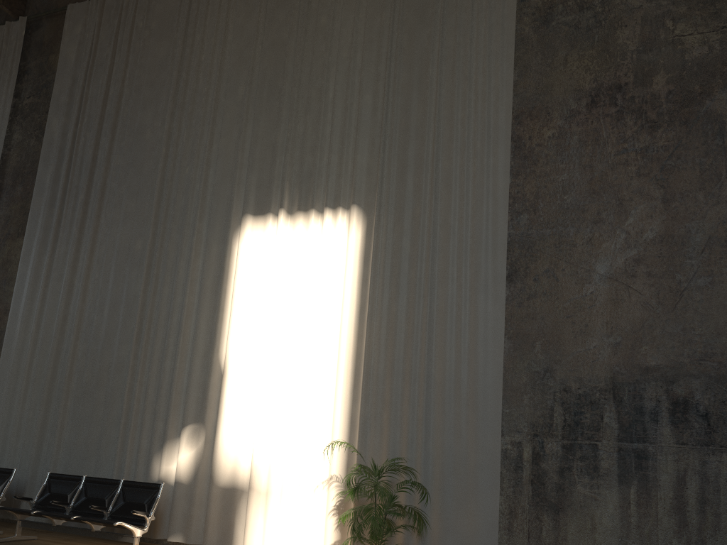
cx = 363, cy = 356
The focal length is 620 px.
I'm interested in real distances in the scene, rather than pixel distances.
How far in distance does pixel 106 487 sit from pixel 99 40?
747cm

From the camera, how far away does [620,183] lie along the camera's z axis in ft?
22.6

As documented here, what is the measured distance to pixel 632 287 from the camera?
6.64 meters

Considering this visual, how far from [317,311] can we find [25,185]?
6.31 metres

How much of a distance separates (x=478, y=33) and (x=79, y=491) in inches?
294

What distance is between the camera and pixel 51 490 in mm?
7788

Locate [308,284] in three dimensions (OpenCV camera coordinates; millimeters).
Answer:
(-699, -923, 7924)

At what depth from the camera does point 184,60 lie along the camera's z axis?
9.48m

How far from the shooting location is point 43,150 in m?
10.3

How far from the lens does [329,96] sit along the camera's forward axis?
27.6 ft

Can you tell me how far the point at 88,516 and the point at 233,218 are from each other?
4.23 metres

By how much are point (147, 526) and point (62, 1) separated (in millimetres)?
9719

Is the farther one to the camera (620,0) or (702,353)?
(620,0)

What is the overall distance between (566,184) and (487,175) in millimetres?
897

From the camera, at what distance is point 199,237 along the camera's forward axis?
8.75m

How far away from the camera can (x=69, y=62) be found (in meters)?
10.5

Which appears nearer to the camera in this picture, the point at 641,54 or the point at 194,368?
the point at 641,54

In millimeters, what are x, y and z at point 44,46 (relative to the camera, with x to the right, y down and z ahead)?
(-5679, -5526, 11104)

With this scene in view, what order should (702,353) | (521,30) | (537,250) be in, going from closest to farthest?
(702,353)
(537,250)
(521,30)

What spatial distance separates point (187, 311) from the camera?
8.52 meters

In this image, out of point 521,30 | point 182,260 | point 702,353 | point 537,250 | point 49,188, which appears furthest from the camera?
point 49,188

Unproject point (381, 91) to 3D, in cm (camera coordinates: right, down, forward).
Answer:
(24, -346, 811)

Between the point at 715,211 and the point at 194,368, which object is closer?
the point at 715,211
